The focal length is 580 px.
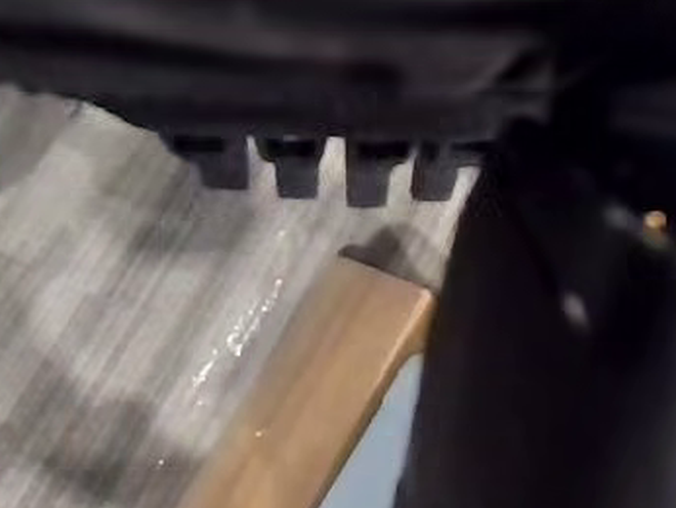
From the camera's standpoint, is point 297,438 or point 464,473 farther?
point 297,438

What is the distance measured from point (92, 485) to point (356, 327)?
348mm

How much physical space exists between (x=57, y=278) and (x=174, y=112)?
23.18 inches

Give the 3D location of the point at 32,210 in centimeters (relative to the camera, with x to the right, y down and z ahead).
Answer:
(-29.7, -4.3, 56.5)

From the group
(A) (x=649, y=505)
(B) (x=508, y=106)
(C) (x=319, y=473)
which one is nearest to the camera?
(A) (x=649, y=505)

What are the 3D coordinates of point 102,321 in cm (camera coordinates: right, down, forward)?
(-25.1, 7.2, 62.9)

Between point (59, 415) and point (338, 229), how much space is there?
1.212ft

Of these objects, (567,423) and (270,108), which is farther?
(270,108)

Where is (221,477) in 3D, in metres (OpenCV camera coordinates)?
(-0.128, 0.247, 0.662)

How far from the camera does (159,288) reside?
65.0 cm

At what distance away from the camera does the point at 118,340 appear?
643 millimetres

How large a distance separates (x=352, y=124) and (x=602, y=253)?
39 mm

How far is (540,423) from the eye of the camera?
1.83 inches

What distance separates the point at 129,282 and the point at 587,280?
2.094 feet

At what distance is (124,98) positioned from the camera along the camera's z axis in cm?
6.6

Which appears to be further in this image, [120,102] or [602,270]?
[120,102]

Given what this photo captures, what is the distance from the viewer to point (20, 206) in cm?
55.8

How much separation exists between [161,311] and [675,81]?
655mm

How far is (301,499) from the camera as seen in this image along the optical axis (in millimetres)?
571

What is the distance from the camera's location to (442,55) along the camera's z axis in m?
0.054

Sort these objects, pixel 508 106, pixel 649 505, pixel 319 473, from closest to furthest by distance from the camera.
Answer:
pixel 649 505, pixel 508 106, pixel 319 473

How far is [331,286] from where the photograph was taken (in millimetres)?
683

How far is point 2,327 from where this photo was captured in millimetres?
583
